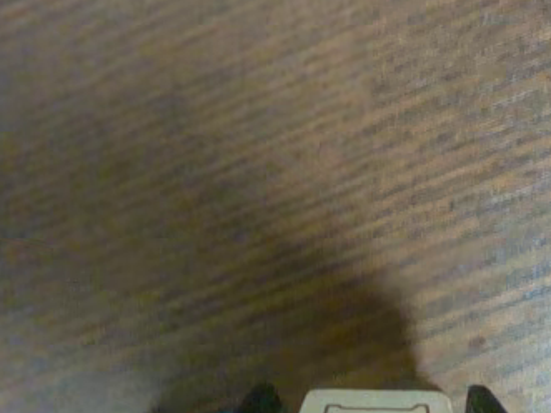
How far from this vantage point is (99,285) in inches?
4.86

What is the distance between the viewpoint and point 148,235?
0.394 ft

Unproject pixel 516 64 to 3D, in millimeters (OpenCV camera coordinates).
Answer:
(47, -28, 100)

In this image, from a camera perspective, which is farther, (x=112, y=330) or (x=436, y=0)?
(x=112, y=330)

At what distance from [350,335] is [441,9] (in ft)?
0.225

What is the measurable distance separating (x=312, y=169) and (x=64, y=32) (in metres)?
0.059

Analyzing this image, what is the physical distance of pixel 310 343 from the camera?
0.114 meters

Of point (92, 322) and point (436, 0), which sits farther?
point (92, 322)

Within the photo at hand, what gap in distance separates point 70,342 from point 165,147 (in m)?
0.048

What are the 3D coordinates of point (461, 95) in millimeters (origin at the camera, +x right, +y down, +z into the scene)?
(37, -22, 103)

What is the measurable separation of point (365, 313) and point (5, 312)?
0.259 feet

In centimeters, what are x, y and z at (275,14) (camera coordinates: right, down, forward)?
(0.1, -3.9, 11.0)

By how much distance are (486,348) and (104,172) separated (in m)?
0.088

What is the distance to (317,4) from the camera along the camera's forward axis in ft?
0.355

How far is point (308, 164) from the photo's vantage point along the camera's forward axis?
11.1 cm

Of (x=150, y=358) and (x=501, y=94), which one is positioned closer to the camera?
(x=501, y=94)

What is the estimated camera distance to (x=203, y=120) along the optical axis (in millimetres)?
115

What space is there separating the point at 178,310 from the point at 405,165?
0.057 meters

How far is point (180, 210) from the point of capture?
0.387 ft

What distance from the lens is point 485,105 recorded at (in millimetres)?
102

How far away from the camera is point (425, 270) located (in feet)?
0.352
